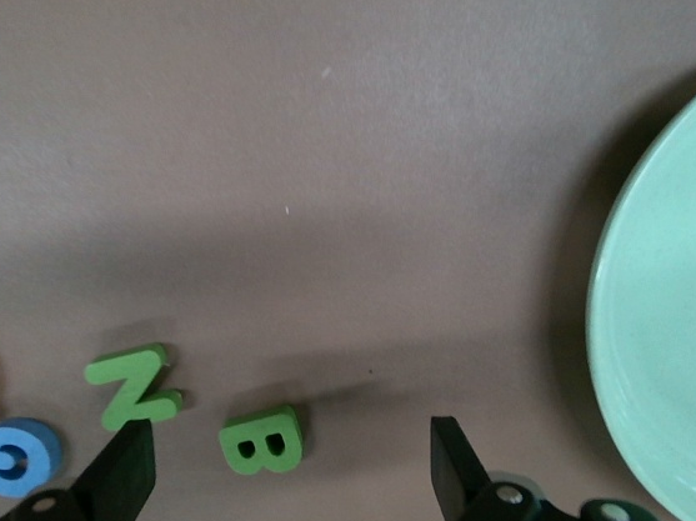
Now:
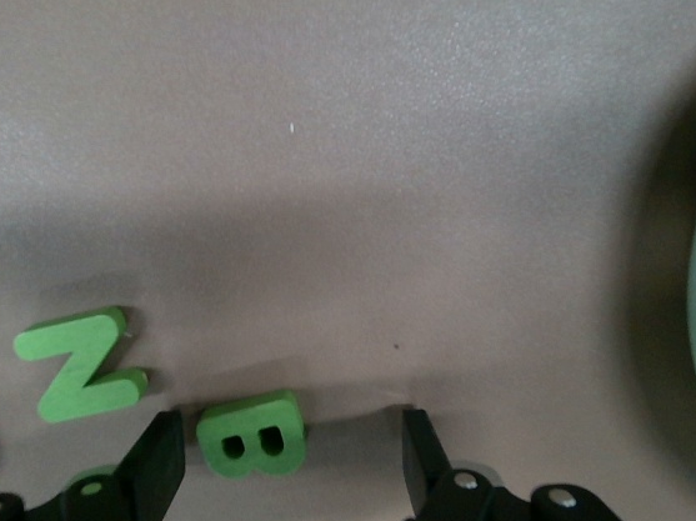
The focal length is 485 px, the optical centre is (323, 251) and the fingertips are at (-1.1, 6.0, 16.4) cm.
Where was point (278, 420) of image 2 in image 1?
[280, 428]
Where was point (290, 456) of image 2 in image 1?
[290, 456]
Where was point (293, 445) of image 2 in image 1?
[292, 447]
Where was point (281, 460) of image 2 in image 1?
[284, 459]
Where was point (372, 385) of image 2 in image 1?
[354, 399]
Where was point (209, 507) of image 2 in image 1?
[229, 496]
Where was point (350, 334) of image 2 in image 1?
[335, 361]
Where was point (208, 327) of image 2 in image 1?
[226, 356]
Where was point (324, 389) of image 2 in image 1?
[316, 403]
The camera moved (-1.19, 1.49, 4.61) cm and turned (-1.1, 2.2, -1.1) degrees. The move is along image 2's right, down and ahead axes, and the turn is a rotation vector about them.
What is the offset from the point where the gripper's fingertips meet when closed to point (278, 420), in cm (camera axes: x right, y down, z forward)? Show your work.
Same point in image 1: (280, 428)
Lens distortion: small
Corrected for the turn = (280, 428) rotated by (1.1, -2.2, 1.1) degrees = (258, 417)
Shift in x = 258 − 278 = -20 px
Pixels from centre = 258 − 323 = -65 px
Depth = (focal length × move right − pixels from centre × move ahead) / shift = (485 × (-1.19) − (-65) × 4.61) / (-20) = (-577.15 − (-299.65)) / (-20) = -277.5 / (-20) = 13.9 cm
Right of the camera = (x − centre x) × depth / focal length = (278 − 323) × 13.9 / 485 = -1.3 cm
Down from the camera = (y − centre y) × depth / focal length = (420 − 251) × 13.9 / 485 = 4.8 cm
Offset = (right, down, depth) − fingertips = (-1.3, 4.8, 13.9) − (-1.1, 6.0, 16.4) = (-0.2, -1.2, -2.5) cm
Between the fingers? maybe
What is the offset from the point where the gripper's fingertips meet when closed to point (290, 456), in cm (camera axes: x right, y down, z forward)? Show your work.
Same point in image 1: (290, 456)
Lens distortion: small
Corrected for the turn = (290, 456) rotated by (1.1, -2.2, 1.1) degrees = (268, 445)
Shift in x = 268 − 290 = -22 px
Pixels from centre = 268 − 323 = -55 px
Depth = (focal length × move right − pixels from centre × move ahead) / shift = (485 × (-1.19) − (-55) × 4.61) / (-22) = (-577.15 − (-253.55)) / (-22) = -323.6 / (-22) = 14.7 cm
Right of the camera = (x − centre x) × depth / focal length = (290 − 323) × 14.7 / 485 = -1.0 cm
Down from the camera = (y − centre y) × depth / focal length = (456 − 251) × 14.7 / 485 = 6.2 cm
Offset = (right, down, depth) − fingertips = (-1.0, 6.2, 14.7) − (-1.1, 6.0, 16.4) = (0.1, 0.2, -1.7) cm
Between the fingers? yes
